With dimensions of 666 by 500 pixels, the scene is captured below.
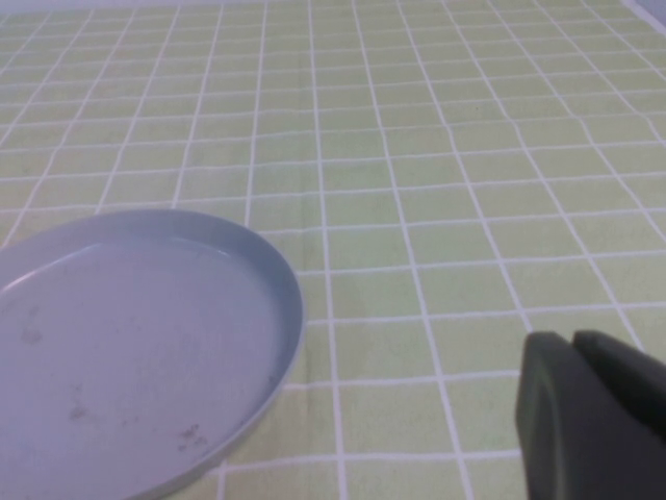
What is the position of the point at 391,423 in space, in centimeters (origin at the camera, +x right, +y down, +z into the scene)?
(2.7, 7.0, 27.9)

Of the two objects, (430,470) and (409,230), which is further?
(409,230)

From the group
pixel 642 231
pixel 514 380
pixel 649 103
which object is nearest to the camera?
pixel 514 380

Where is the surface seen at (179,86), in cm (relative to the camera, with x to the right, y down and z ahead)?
(-13.3, -15.5, 55.8)

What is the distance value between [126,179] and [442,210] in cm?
21.8

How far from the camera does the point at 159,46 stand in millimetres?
634

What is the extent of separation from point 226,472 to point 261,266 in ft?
0.41

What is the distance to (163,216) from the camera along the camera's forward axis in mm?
374

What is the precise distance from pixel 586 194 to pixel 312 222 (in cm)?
18.1

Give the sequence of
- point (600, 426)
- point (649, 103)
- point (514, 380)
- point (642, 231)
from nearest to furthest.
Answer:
point (600, 426)
point (514, 380)
point (642, 231)
point (649, 103)

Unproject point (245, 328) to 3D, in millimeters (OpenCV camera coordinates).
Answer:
(-44, 33, 323)

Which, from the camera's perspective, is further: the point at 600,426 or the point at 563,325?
the point at 563,325

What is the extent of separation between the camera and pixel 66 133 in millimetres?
492

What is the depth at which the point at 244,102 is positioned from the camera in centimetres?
53.2

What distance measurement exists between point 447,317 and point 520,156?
0.588 ft

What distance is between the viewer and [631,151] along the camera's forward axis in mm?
456

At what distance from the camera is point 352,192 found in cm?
42.3

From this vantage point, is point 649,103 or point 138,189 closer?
point 138,189

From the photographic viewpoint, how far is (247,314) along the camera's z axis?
0.33 m

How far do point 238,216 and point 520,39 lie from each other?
0.39m

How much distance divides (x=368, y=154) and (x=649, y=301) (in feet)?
0.70

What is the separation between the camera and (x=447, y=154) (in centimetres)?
45.9

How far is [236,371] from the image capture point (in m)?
0.30
